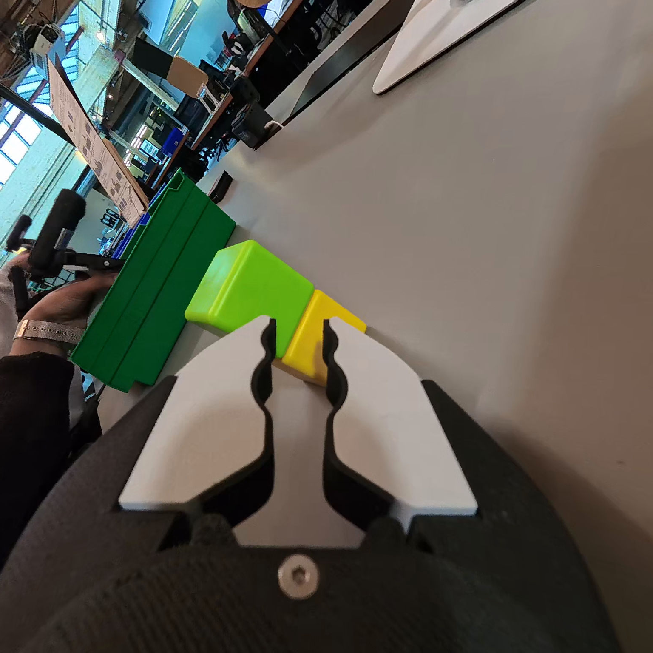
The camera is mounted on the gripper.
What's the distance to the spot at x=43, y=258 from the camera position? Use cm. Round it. 42 cm
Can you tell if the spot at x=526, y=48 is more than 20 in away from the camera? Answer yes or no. no
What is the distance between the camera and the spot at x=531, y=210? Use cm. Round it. 16 cm
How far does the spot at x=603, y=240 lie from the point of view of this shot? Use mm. 131 mm
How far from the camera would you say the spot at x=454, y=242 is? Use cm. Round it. 18 cm
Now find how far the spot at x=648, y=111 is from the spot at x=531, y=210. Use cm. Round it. 5 cm
